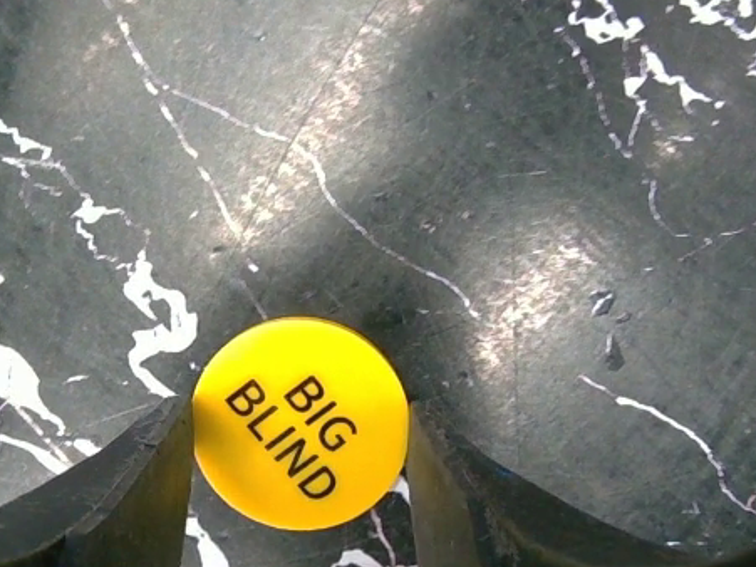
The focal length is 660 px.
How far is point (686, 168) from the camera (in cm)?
13.7
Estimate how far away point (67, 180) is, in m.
0.148
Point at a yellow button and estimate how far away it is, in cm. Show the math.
Location: (297, 405)
Endpoints: (300, 319), (300, 529)
Size in the image = 529 - 319 = 210 px
Actual size ≈ 4.8 cm
Distance from the camera = focal length * actual size / size in the image = 660 * 4.8 / 210 = 15.1 cm
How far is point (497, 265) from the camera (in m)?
0.144
